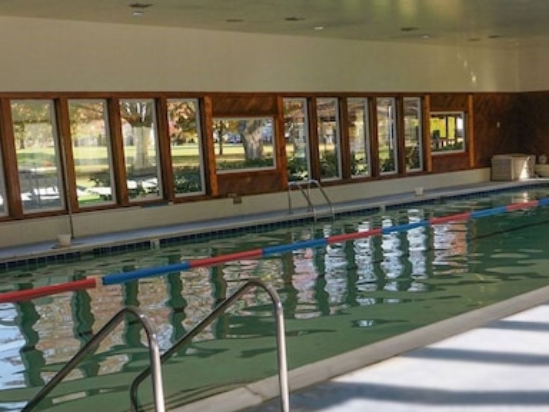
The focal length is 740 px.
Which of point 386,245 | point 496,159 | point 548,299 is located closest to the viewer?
point 548,299

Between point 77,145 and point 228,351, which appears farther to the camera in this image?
point 77,145

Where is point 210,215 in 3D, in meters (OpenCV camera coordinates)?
(-1.06, 0.16, 12.40)

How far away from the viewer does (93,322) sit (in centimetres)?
644

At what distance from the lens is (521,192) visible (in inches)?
618

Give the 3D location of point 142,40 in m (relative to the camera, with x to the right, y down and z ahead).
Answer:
(-2.03, -2.54, 11.44)

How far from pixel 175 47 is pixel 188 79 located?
0.55 m

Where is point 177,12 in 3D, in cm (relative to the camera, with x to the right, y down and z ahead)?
(-132, -265, 1019)

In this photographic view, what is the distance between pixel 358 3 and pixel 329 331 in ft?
18.4

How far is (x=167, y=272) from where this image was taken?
8.62m

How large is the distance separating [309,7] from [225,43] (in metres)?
2.69

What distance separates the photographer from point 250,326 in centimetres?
586

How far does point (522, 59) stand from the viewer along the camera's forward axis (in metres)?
17.9

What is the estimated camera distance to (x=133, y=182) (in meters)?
11.8

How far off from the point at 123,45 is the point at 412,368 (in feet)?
28.2

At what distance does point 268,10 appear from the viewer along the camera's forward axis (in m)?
10.3

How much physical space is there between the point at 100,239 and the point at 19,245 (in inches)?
42.7

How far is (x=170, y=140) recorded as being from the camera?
478 inches

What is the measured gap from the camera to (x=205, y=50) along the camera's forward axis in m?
12.2

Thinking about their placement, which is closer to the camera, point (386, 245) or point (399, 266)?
point (399, 266)

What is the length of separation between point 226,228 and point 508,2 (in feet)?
17.1

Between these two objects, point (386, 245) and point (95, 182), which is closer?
point (386, 245)

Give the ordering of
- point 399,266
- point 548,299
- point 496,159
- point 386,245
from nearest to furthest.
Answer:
point 548,299 < point 399,266 < point 386,245 < point 496,159
